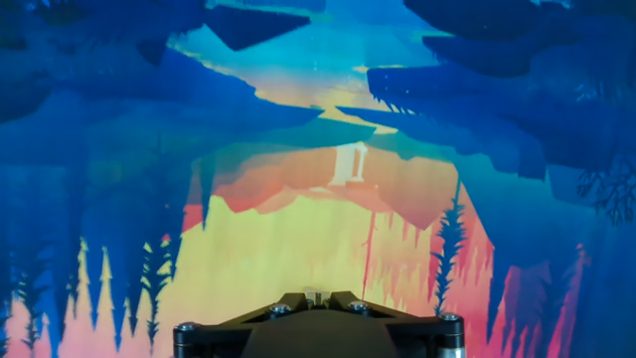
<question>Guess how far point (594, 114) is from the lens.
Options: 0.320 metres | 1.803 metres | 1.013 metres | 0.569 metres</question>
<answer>0.320 metres</answer>
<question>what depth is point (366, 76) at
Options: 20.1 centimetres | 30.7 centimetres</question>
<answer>30.7 centimetres</answer>
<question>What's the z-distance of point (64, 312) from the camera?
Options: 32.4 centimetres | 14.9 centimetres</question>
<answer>32.4 centimetres</answer>
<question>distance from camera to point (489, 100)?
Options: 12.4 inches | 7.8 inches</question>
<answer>12.4 inches</answer>
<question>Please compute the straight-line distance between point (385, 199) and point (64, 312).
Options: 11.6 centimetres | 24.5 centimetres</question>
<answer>24.5 centimetres</answer>
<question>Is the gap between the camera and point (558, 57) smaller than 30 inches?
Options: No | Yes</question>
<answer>Yes</answer>
